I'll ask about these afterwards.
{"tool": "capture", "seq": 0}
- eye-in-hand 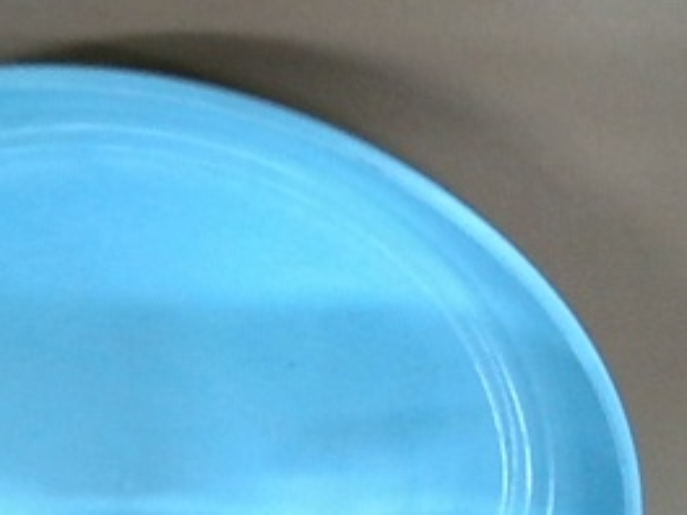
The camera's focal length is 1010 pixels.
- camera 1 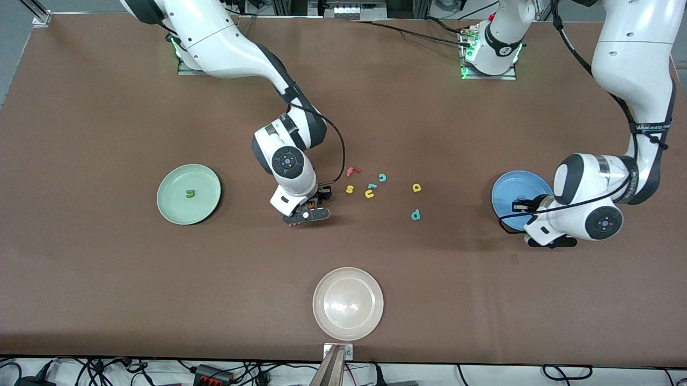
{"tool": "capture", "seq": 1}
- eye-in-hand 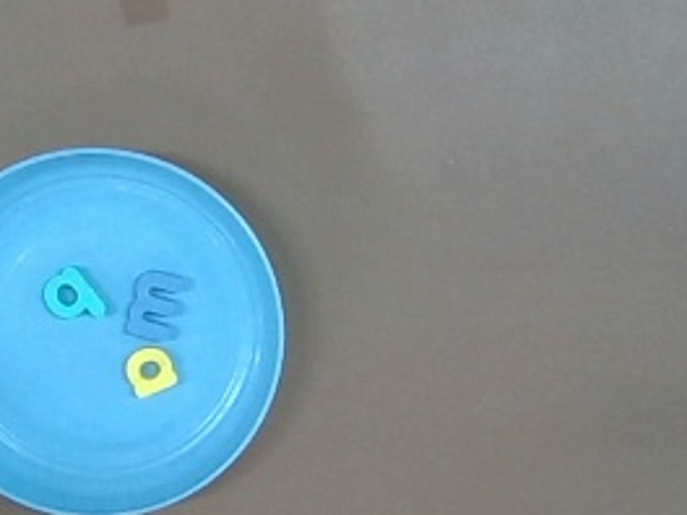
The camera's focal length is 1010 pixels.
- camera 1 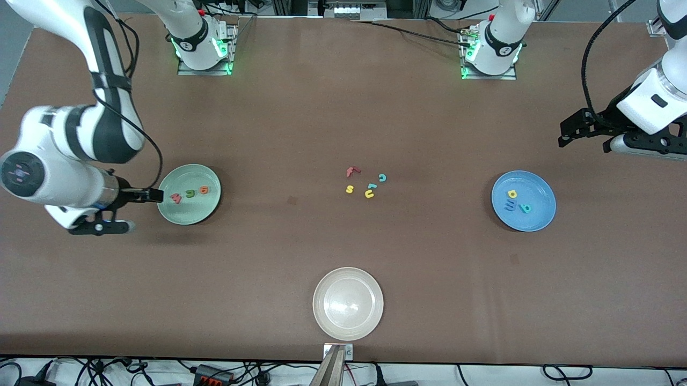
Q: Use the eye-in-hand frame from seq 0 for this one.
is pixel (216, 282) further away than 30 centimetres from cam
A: nope
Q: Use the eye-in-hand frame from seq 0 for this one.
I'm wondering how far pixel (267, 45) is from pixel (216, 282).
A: 4.3 centimetres
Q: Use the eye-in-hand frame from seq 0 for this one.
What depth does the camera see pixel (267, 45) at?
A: 16.5 centimetres
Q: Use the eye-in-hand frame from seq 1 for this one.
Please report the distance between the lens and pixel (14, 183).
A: 51.9 centimetres
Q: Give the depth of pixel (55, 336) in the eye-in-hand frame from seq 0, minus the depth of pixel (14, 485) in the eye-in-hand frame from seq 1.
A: -34.3 centimetres
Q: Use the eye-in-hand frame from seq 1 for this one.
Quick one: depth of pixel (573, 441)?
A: 58.6 centimetres
